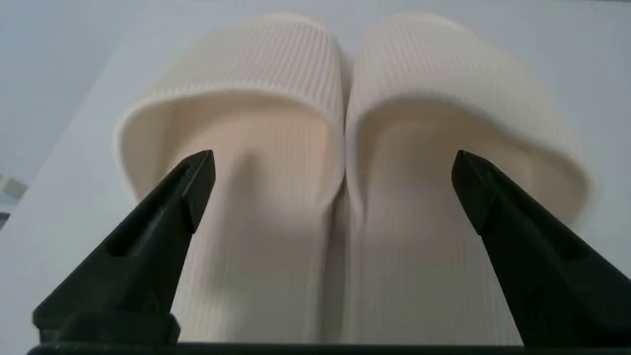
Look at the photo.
Please report the distance between the lens and the spot at pixel [626, 129]. Use a full sentence. The depth of the spot at pixel [626, 129] is 18.4 centimeters.
What's the depth of the spot at pixel [537, 69] in this frame? Use a full sentence. The spot at pixel [537, 69] appears at a camera distance of 18.8 centimeters.
Calculate the distance from the spot at pixel [626, 129] to the spot at pixel [537, 69]. Use a full sentence. In the real scene, the spot at pixel [626, 129] and the spot at pixel [537, 69] are separated by 6.0 centimeters, point to point.
